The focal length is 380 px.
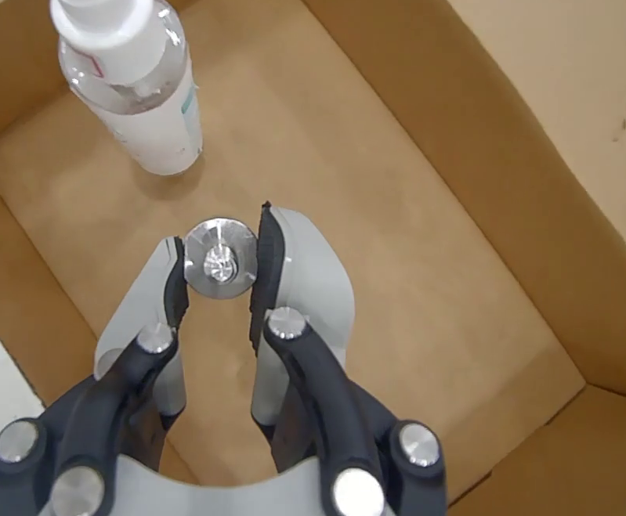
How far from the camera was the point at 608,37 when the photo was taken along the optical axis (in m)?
0.21

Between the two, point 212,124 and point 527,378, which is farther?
point 527,378

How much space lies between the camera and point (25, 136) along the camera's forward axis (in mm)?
172

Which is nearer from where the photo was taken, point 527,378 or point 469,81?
point 469,81

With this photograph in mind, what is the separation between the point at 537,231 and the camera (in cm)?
19.4

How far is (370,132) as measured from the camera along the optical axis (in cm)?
21.2

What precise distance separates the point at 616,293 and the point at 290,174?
0.513 ft

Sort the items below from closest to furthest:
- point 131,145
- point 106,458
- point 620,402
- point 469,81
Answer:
point 106,458 → point 131,145 → point 469,81 → point 620,402

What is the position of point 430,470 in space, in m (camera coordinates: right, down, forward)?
(0.021, 0.038, 0.073)

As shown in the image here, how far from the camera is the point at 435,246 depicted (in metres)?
0.22

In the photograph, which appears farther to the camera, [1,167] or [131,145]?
[1,167]

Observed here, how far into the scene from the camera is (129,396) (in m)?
0.07

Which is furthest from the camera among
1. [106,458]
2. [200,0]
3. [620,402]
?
[620,402]

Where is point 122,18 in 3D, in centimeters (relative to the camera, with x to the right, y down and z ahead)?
(-4.5, -5.7, 7.9)

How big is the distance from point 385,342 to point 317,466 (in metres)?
0.15

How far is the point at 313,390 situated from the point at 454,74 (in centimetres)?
15.3

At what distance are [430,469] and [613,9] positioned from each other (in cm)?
27.5

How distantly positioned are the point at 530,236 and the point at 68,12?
207mm

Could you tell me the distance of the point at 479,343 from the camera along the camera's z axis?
0.22 metres

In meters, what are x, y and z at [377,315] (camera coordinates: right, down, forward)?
(0.032, 0.030, 0.211)

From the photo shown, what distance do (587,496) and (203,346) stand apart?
187 mm

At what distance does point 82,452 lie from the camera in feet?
0.19

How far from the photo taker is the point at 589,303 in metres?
0.20
